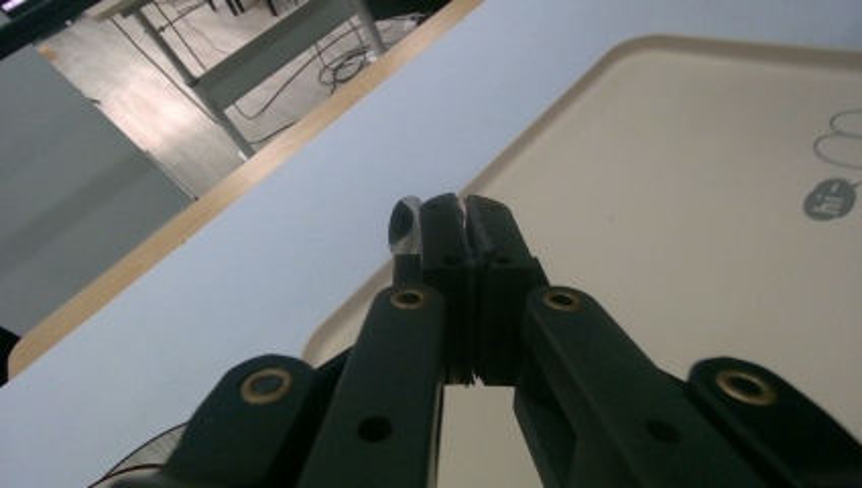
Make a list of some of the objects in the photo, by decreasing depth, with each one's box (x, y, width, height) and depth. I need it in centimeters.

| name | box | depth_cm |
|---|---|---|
| black cable | [317, 49, 51, 47] | 247.3 |
| grey metal table | [96, 0, 290, 159] | 177.4 |
| beige tray | [305, 37, 557, 449] | 27.0 |

